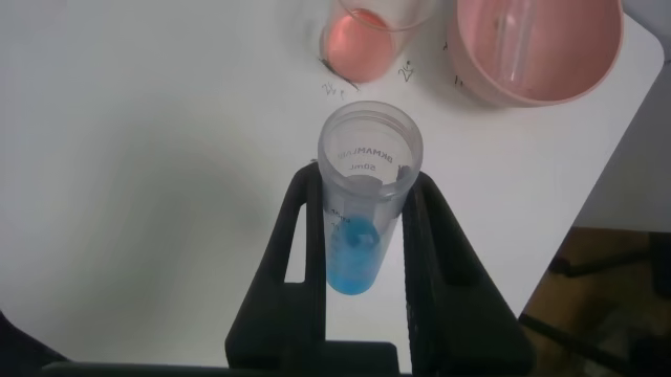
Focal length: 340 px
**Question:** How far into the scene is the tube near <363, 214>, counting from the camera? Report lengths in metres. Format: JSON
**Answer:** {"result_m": 0.110}

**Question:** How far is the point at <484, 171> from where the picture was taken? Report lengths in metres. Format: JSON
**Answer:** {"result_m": 0.345}

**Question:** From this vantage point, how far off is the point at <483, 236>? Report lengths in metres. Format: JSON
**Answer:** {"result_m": 0.341}

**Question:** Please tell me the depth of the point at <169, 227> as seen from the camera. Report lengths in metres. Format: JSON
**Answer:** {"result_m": 0.308}

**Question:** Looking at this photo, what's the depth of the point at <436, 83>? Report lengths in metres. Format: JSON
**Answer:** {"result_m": 0.345}

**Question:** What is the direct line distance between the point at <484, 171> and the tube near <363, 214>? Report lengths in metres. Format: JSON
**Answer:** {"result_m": 0.278}

